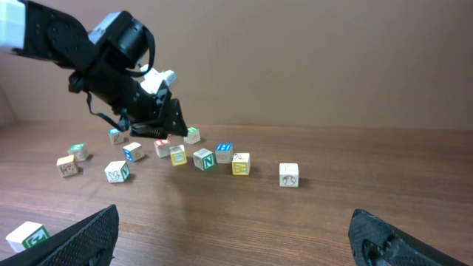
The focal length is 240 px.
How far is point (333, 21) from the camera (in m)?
0.506
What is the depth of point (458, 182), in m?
0.376
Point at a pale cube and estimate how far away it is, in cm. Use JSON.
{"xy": [288, 168], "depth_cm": 39.8}
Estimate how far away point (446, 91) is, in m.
0.510
